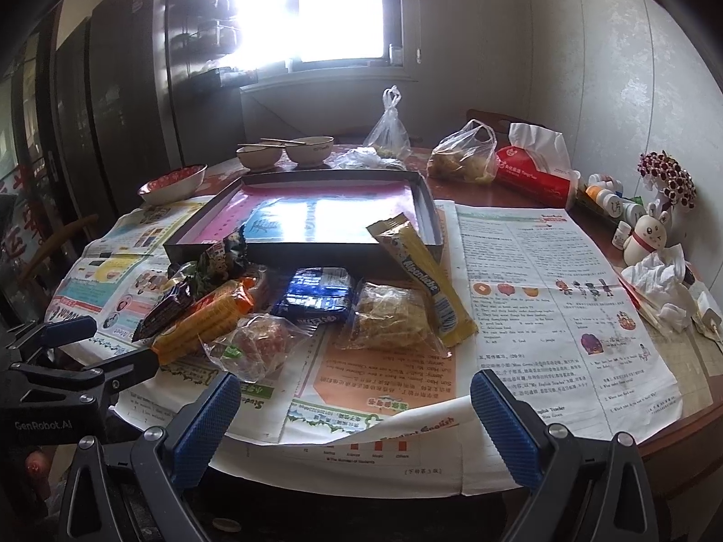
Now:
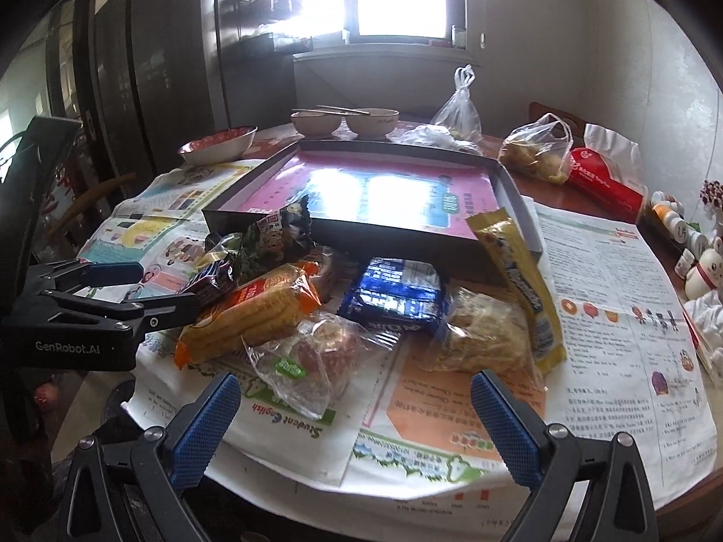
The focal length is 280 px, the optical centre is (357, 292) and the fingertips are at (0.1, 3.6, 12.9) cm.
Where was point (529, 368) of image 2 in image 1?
[429, 339]
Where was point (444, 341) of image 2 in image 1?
[353, 325]
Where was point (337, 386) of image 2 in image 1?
[270, 366]
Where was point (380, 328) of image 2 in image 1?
[305, 322]
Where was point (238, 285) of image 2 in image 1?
[195, 300]
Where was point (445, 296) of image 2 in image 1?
[355, 291]
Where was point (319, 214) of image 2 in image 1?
[257, 239]
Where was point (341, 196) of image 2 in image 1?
[280, 221]
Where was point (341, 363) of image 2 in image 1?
[271, 348]
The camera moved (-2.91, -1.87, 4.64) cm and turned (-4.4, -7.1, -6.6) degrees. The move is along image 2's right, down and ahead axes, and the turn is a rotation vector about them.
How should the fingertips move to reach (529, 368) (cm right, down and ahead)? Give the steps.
Same point in image 1: (429, 339)
Lens distortion: too large to triangulate
Estimated depth ≈ 13.5 cm
Right of the camera ≈ 10.0 cm
Down from the camera ≈ 4.4 cm
Offset = (right, down, depth) − fingertips = (10.0, 4.4, 13.5) − (0.1, 3.6, 12.9) = (9.9, 0.8, 0.6) cm
Between the fingers? no
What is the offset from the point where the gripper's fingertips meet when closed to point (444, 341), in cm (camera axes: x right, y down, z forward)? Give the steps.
Same point in image 1: (353, 325)
Lens distortion: small
Without the rotation = (353, 325) rotated by (4.4, 7.1, 6.6) degrees = (385, 305)
Parallax in x = 385 − 444 = -59 px
Pixels from centre = 385 − 357 = 28 px
Depth = (focal length × move right − pixels from centre × move ahead) / parallax = (280 × (-2.91) − 28 × 4.64) / (-59) = (-814.8 − 129.92) / (-59) = -944.72 / (-59) = 16.0 cm
Right of the camera ≈ 5.2 cm
Down from the camera ≈ 2.9 cm
Offset = (right, down, depth) − fingertips = (5.2, 2.9, 16.0) − (0.1, 3.6, 12.9) = (5.1, -0.7, 3.1) cm
Between the fingers? no
